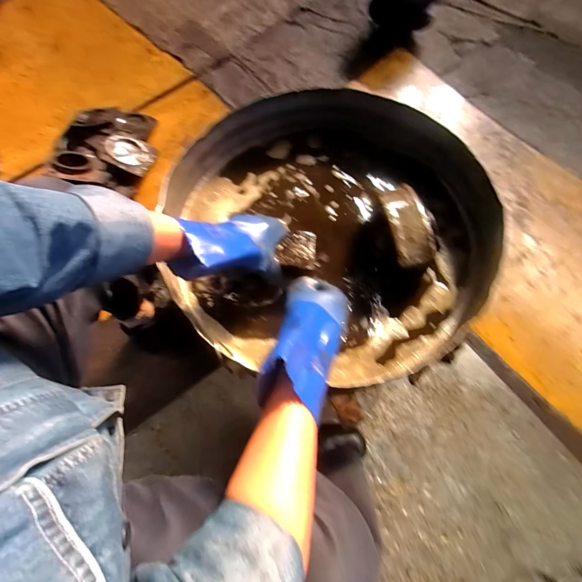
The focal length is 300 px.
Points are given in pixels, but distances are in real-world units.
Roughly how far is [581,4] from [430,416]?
85.85 inches

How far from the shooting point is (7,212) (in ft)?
0.79

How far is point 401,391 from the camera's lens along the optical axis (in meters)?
0.76

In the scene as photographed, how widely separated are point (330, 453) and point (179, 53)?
1.68 metres

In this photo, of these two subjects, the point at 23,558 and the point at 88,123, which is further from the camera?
the point at 88,123

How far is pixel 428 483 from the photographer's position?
0.71 meters

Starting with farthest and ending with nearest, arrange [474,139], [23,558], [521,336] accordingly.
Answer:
[474,139]
[521,336]
[23,558]

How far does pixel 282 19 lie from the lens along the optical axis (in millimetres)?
1423

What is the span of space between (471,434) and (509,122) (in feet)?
3.82

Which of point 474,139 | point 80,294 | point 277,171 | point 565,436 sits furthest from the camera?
point 474,139

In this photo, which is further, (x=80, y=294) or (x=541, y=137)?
(x=541, y=137)

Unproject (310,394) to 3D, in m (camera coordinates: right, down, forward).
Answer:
(0.020, 0.104, 0.305)

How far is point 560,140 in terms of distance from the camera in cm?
113.2

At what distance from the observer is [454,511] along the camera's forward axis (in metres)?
0.69

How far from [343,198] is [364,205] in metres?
0.05

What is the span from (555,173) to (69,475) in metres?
1.49

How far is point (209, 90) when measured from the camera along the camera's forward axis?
122.7 cm

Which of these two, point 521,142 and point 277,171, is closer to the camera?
point 277,171

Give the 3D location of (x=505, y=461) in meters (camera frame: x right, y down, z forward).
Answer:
(0.505, 0.404, 0.714)

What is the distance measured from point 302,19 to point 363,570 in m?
1.98

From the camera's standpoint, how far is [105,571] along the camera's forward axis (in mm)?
177

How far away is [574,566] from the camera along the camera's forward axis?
25.56 inches

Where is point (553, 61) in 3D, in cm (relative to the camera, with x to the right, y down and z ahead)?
(114.8, -100.1, 132.1)
